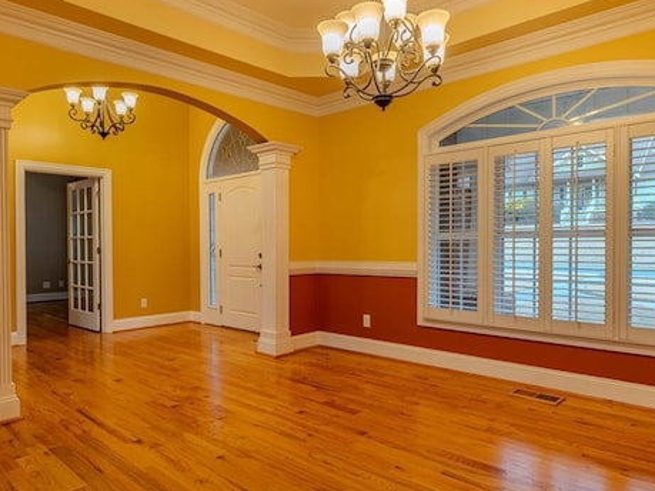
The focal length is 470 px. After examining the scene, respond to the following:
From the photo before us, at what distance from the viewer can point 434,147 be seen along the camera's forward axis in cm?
437

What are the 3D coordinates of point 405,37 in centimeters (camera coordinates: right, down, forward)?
(50, -132, 302)

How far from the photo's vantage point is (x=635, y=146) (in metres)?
3.31

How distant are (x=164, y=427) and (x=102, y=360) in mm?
2035

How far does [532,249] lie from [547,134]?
886mm

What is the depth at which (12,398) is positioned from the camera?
2.95 m

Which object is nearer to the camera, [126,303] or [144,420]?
[144,420]

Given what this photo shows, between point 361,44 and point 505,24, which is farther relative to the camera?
point 505,24

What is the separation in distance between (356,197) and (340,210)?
0.82 ft

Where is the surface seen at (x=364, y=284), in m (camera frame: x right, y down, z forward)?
(0.38, 0.41, 4.91)

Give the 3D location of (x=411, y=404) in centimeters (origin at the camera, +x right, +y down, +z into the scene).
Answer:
(60, 114, 337)

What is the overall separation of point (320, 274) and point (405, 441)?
2.72m

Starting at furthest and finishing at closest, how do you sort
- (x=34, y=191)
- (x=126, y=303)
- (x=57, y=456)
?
(x=34, y=191), (x=126, y=303), (x=57, y=456)

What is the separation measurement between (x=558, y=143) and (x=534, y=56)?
0.72m

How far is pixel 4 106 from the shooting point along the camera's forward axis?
9.61 feet

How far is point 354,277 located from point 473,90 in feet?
6.97

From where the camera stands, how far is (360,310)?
4944 millimetres

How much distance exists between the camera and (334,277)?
5.17m

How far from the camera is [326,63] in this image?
4371 mm

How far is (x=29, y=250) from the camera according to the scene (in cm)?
898

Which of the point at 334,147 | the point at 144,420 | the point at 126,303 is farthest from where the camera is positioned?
the point at 126,303

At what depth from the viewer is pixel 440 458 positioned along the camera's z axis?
8.30 feet

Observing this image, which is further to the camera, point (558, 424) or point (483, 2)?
point (483, 2)
